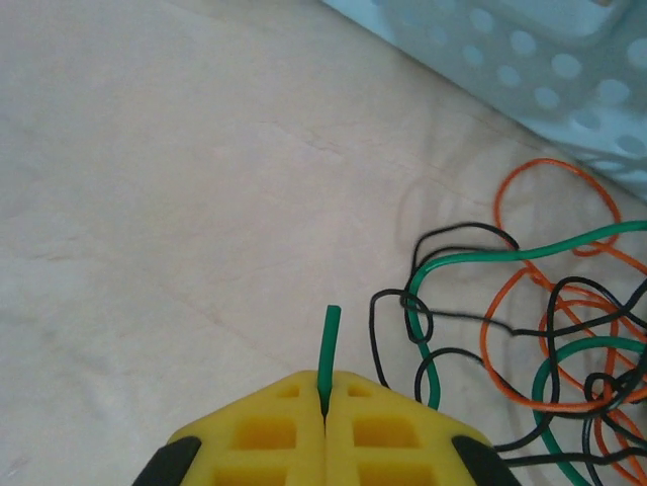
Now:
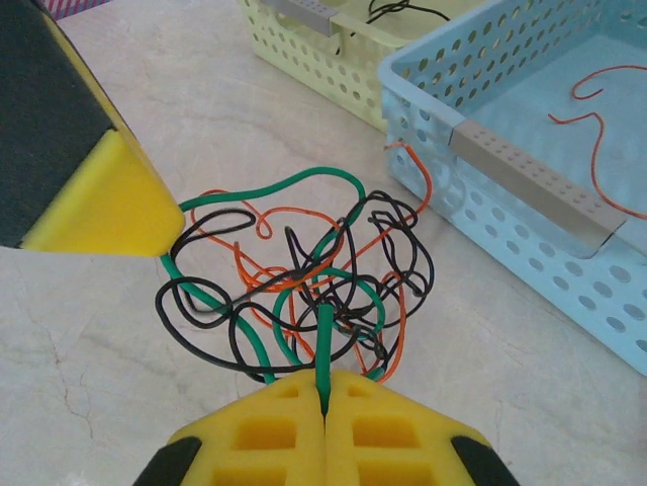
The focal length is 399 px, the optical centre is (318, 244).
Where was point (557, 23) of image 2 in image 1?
out of view
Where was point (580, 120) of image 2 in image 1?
out of view
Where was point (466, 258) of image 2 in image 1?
[411, 89]
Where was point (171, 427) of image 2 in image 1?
[40, 388]
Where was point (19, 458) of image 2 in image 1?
out of view
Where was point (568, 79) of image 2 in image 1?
out of view
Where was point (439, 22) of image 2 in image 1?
out of view
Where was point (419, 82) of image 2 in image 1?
out of view
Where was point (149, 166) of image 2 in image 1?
moved
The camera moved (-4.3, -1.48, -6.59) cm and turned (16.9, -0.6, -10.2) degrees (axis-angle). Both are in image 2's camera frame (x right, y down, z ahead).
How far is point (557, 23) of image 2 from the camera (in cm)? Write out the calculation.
Same point in image 1: out of view, so can't triangulate
Estimated depth ≈ 31.0 cm
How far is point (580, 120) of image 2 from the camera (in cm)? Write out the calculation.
Same point in image 1: out of view, so can't triangulate
Estimated depth ≈ 29.9 cm
